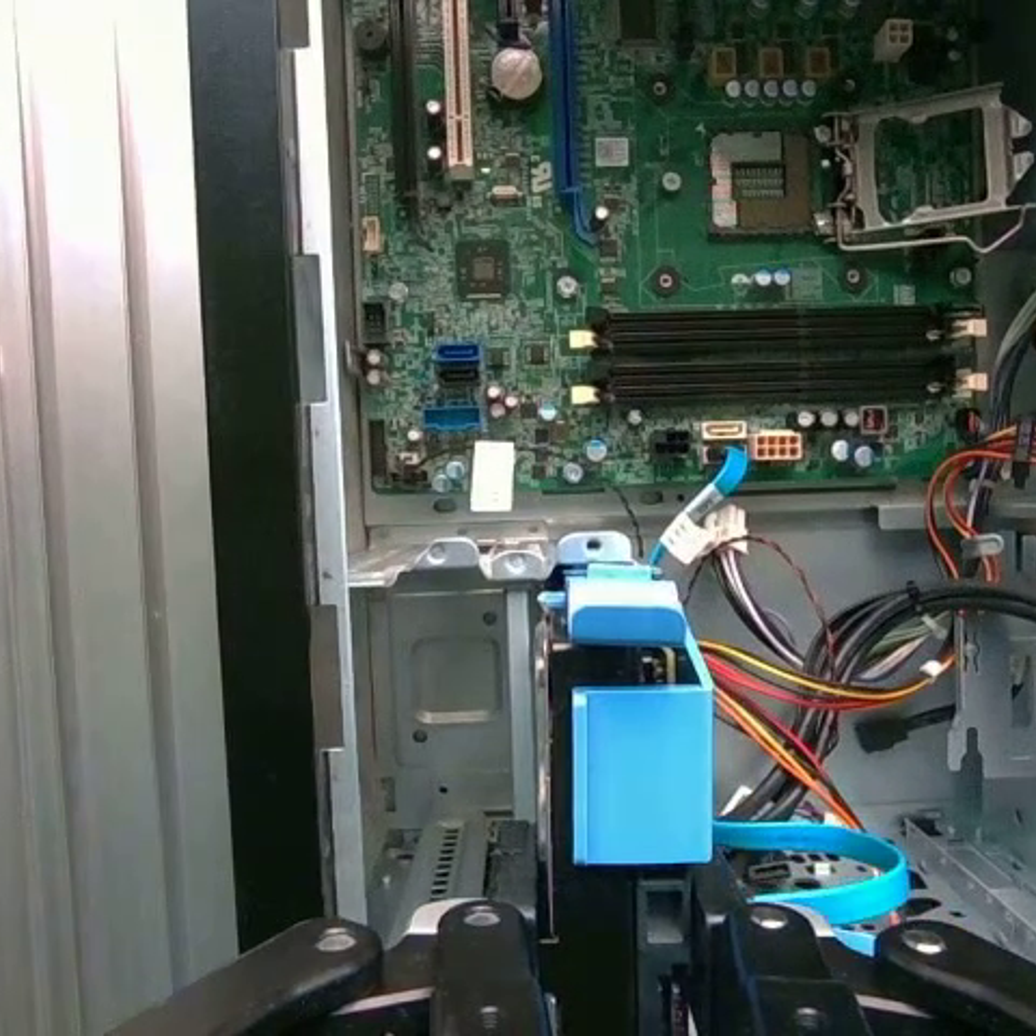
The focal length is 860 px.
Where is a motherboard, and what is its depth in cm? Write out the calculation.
Pixel: (661, 242)
Edges: (359, 247), (974, 247)
Apparent size = 974 - 359 = 615 px
Actual size ≈ 24.0 cm
Depth = focal length · actual size / apparent size = 860 · 24.0 / 615 = 33.6 cm
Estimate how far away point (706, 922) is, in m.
0.11
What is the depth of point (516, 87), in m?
0.32
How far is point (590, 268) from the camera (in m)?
0.33
